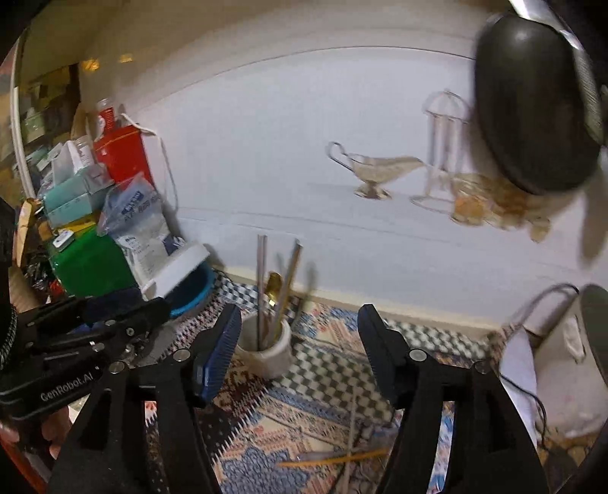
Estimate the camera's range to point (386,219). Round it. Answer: 13 inches
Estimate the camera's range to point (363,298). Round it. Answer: 17 inches
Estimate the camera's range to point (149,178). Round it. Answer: 19 inches
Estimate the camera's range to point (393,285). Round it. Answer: 15 inches
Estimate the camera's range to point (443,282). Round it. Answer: 13 inches
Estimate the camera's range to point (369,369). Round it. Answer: 14 inches
